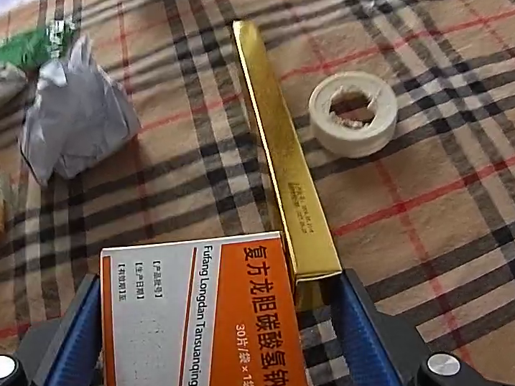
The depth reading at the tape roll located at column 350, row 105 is 20 cm.
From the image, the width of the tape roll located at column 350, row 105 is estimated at 4 cm.
